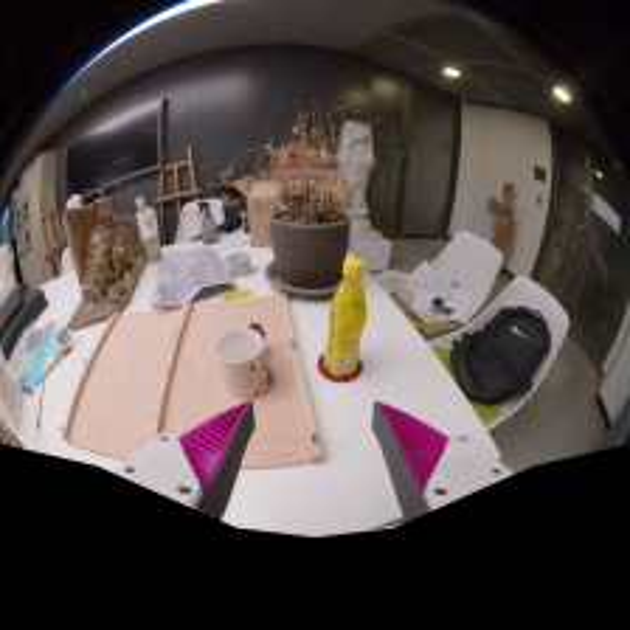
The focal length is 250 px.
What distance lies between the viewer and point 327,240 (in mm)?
610

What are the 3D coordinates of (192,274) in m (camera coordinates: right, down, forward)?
(-0.432, -0.141, 0.783)

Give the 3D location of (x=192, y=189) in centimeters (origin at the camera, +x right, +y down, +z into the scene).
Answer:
(-125.3, -126.9, 204.7)

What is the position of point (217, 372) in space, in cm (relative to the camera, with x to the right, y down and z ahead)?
(-19.6, 11.8, 45.9)

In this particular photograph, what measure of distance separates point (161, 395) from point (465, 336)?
1.094 metres

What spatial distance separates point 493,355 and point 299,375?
0.746 metres

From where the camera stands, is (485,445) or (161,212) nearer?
(485,445)

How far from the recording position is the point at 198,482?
6.7 centimetres

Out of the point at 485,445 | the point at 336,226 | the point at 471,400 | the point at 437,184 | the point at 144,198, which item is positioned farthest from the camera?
the point at 437,184

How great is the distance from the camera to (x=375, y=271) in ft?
8.102

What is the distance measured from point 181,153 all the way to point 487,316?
9.462 ft

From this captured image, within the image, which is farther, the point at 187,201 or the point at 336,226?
the point at 187,201

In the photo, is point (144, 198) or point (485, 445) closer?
point (485, 445)

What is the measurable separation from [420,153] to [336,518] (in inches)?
151.54

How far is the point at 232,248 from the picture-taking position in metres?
0.994

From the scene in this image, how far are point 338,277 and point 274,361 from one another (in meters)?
0.366

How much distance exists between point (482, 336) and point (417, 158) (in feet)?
10.176

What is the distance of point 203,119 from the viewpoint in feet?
5.521

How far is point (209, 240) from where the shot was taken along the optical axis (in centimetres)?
103.5

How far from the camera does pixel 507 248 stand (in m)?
2.384

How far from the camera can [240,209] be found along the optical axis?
1.972m

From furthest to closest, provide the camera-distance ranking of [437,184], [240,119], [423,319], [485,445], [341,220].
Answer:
[437,184], [240,119], [423,319], [341,220], [485,445]

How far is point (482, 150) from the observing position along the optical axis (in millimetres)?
2380
